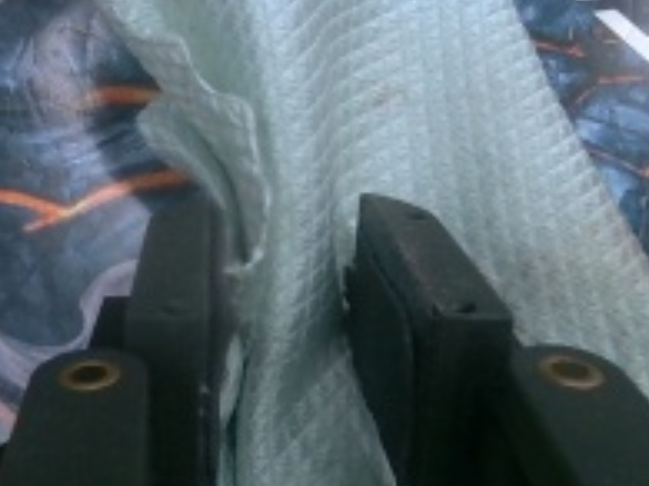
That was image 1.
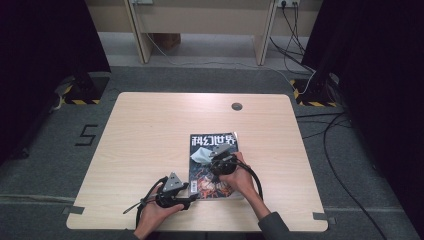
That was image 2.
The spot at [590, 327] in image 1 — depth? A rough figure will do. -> 10 cm
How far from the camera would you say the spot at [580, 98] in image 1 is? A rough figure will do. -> 14 cm
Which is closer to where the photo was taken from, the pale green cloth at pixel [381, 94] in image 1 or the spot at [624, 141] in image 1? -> the pale green cloth at pixel [381, 94] in image 1
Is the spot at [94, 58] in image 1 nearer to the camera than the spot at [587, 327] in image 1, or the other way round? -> the spot at [587, 327] in image 1
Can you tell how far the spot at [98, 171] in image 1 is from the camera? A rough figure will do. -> 12 cm
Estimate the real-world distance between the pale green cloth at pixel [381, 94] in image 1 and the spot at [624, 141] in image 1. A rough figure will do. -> 6 cm
